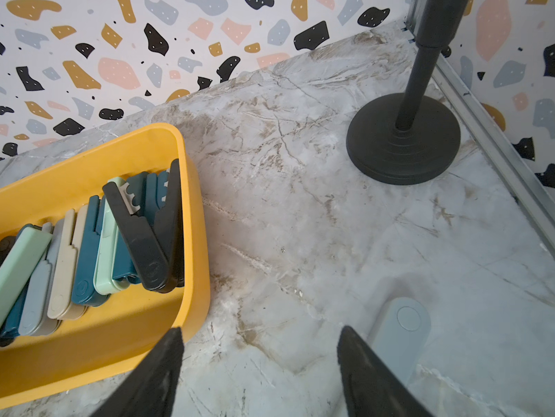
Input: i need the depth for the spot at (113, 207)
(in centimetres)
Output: 24.8 centimeters.
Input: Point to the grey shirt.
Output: I don't see any grey shirt in this image.
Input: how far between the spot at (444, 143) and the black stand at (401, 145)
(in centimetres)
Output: 4.1 centimeters.
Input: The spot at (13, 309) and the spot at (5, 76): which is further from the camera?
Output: The spot at (5, 76).
